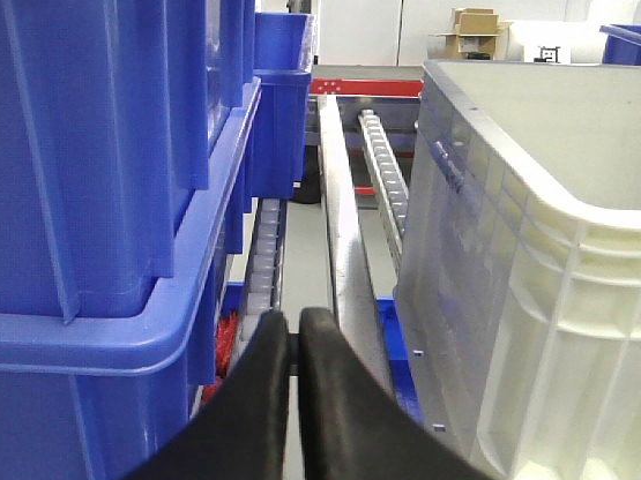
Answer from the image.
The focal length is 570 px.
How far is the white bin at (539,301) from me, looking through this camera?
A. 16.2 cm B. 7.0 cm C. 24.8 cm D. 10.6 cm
C
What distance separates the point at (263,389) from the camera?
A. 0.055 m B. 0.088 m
B
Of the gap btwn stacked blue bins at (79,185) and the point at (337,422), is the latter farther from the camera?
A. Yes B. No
B
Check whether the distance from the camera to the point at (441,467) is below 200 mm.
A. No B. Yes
B
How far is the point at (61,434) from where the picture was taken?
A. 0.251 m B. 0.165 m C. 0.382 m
A
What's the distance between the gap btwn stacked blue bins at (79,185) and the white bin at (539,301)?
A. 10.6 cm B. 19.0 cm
B
